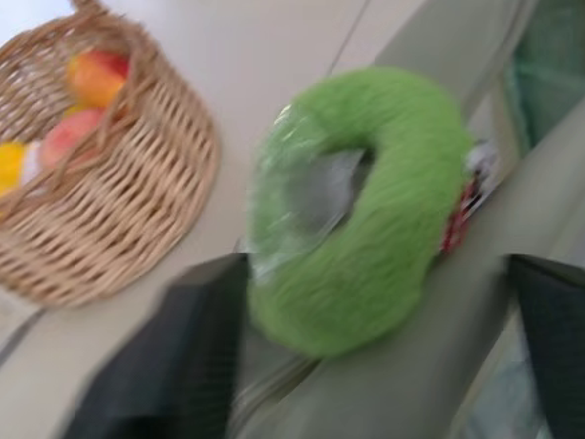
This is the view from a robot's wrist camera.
**How much is the distance from the green plush keychain at (352,208) to the point at (308,324)?
A. 0.6 centimeters B. 1.2 centimeters C. 2.4 centimeters**
C

**Between the green plush keychain at (352,208) and the point at (209,125), which is at greater depth?
A. the point at (209,125) B. the green plush keychain at (352,208)**
A

**What distance separates the point at (339,245) from the camera?
A. 17.0 centimeters B. 9.8 centimeters**
B

**What is the distance between the camera and the point at (308,324)?
A. 14.9 centimeters B. 10.0 centimeters C. 6.7 centimeters**
B

